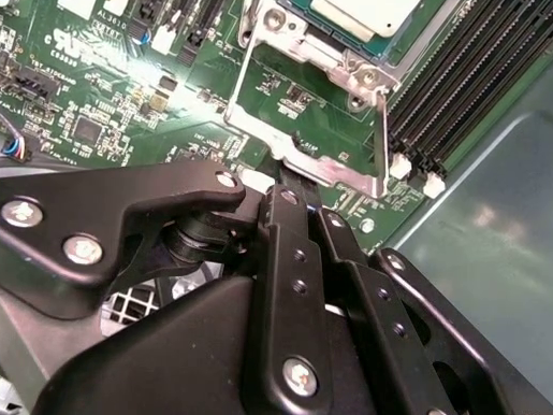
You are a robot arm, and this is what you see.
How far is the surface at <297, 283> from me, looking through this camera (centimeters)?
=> 8.7 cm
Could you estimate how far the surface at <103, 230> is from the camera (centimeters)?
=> 7.5 cm
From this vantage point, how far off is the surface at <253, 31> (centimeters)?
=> 16.5 cm
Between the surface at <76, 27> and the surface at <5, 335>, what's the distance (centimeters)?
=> 14.4 cm
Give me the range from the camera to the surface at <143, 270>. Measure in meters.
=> 0.101 m
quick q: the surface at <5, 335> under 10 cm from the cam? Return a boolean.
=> true
